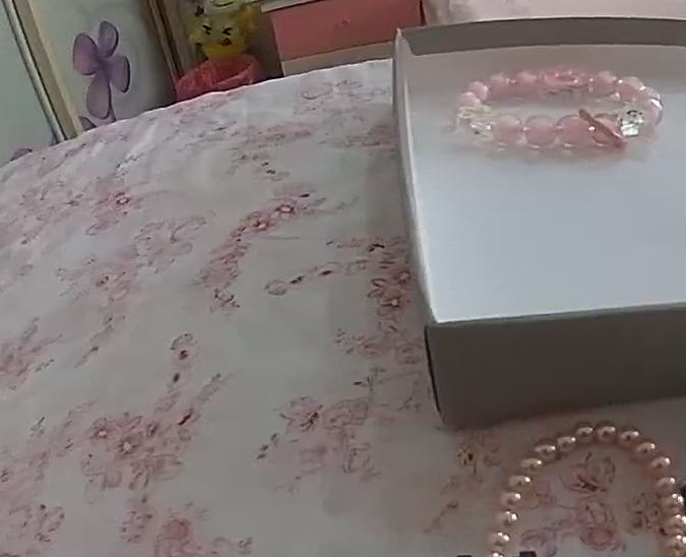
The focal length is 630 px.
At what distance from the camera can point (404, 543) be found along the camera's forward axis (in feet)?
0.416

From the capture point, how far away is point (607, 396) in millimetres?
137

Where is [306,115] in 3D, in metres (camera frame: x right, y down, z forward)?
(-0.021, -0.082, 0.308)

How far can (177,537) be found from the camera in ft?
0.462

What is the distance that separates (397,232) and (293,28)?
1.743 meters

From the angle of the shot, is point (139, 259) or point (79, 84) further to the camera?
point (79, 84)

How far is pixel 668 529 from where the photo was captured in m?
0.113

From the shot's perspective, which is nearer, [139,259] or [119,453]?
[119,453]

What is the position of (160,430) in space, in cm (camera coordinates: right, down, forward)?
(-5.3, 4.0, 16.9)

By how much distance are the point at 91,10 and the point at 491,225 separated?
1.709m

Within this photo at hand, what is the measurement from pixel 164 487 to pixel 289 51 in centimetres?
183.5

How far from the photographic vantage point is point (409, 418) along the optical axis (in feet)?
0.501

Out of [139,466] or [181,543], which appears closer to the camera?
[181,543]

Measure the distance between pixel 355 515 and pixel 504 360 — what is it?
4.9 centimetres

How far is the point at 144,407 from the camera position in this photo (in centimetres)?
17.8

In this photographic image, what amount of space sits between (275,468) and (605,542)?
0.266 ft

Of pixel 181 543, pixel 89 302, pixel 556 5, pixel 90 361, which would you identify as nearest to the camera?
pixel 181 543

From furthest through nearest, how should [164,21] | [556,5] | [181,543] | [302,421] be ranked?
[164,21] > [556,5] > [302,421] > [181,543]

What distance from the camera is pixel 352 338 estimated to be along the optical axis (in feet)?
0.585

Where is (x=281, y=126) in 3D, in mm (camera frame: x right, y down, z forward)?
(-33, -75, 304)

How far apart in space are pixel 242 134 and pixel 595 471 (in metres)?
0.238

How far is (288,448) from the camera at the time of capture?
0.154 meters

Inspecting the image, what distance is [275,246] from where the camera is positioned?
0.222 m
